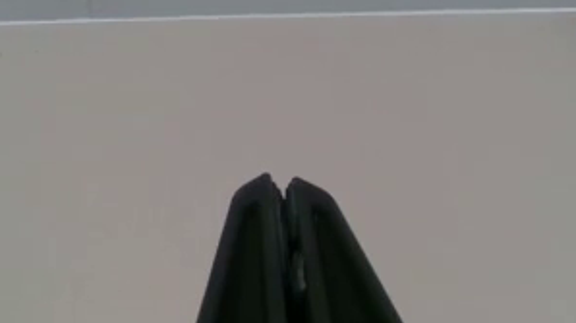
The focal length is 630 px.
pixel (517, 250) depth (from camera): 40.8 cm
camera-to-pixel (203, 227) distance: 42.8 cm
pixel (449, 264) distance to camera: 39.6 cm
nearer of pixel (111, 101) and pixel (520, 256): pixel (520, 256)
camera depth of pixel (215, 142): 51.7 cm
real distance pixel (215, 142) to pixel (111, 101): 12.3 cm
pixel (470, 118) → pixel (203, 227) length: 25.6 cm
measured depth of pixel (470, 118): 54.9 cm
